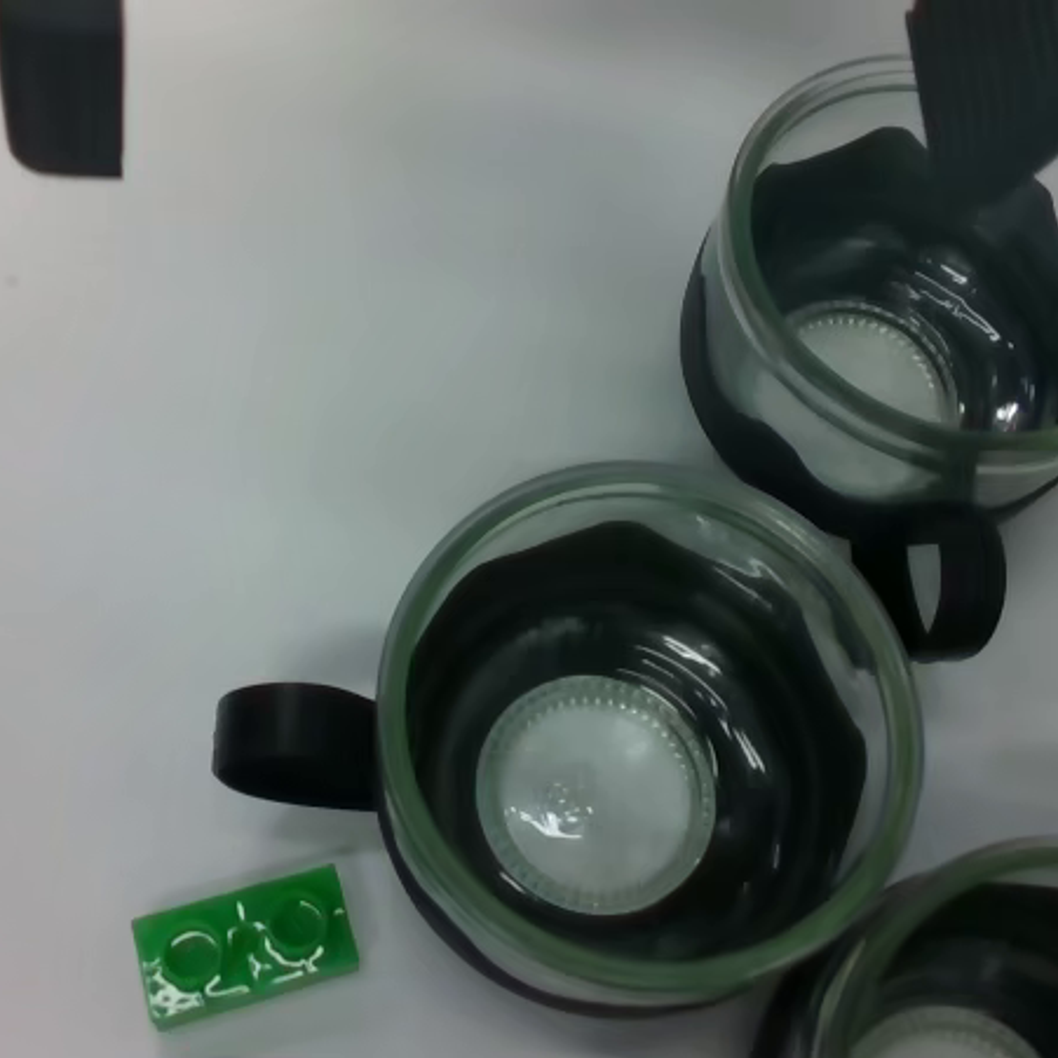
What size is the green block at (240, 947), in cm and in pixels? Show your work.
Real size ≈ 3.1 cm
Edge pixels: (143, 976), (348, 917)
Size in the image = sqrt((348 - 143)^2 + (976 - 917)^2) = 213 px
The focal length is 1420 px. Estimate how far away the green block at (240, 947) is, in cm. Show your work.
Distance = focal length * real size / size in the image = 1420 * 3.1 / 213 = 20.7 cm
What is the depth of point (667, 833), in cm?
23.6
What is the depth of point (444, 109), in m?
0.287
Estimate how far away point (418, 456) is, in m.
0.258
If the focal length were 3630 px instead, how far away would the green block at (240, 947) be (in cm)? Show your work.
Distance = focal length * real size / size in the image = 3630 * 3.1 / 213 = 52.8 cm
